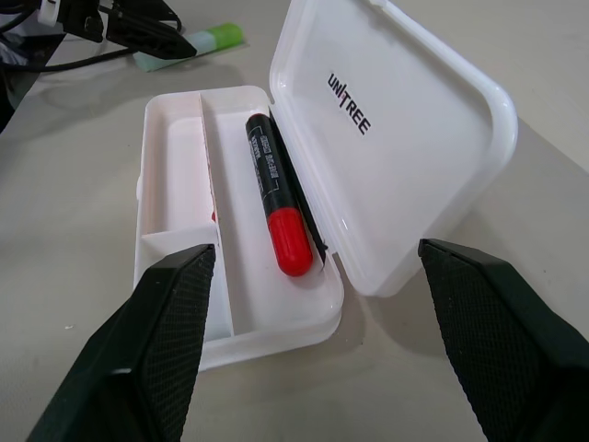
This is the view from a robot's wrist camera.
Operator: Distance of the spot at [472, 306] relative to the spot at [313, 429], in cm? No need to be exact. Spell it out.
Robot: eight centimetres
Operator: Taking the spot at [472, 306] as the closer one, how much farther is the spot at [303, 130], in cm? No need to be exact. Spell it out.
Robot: thirteen centimetres
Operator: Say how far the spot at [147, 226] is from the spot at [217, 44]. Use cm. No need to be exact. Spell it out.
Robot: twenty-three centimetres
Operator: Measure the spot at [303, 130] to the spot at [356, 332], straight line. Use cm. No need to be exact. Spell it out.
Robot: eleven centimetres
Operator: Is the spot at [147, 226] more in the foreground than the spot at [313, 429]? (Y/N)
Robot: N
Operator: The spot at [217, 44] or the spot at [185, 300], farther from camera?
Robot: the spot at [217, 44]
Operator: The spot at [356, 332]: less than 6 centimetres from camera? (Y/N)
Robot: N
